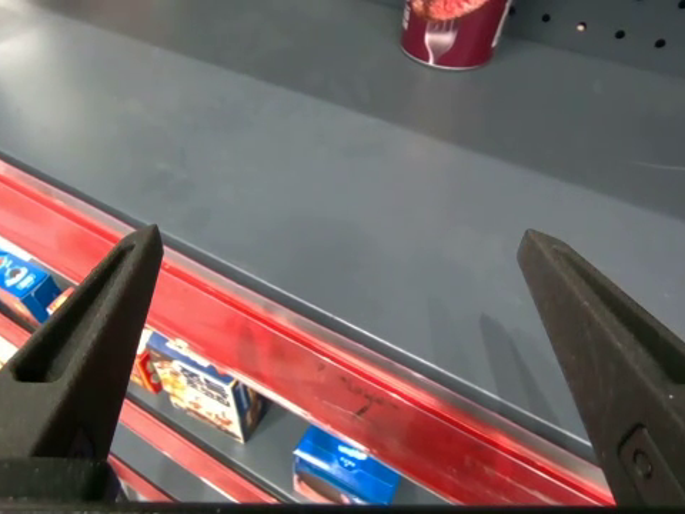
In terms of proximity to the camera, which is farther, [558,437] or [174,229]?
[174,229]

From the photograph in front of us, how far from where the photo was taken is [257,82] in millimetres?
292

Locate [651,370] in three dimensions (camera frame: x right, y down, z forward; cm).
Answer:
(5.3, 2.0, 8.3)

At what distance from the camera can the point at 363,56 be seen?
323 mm

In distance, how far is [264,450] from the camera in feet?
1.685

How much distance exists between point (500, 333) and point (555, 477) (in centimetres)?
5.1

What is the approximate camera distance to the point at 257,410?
1.683ft

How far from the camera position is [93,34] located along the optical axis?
1.055 feet

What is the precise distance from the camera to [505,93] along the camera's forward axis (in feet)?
0.998

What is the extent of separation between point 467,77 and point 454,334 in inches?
8.11

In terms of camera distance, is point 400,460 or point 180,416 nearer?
point 400,460

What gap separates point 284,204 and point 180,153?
2.70 inches

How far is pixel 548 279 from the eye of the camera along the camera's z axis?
0.113m

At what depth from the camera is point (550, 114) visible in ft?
0.951

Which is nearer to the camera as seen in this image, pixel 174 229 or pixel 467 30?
pixel 174 229

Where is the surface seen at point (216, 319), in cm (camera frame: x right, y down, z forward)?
(-5.3, 2.6, 19.2)

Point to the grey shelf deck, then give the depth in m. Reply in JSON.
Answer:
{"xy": [327, 157], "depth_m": 0.246}

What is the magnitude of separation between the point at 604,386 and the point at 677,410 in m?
0.017
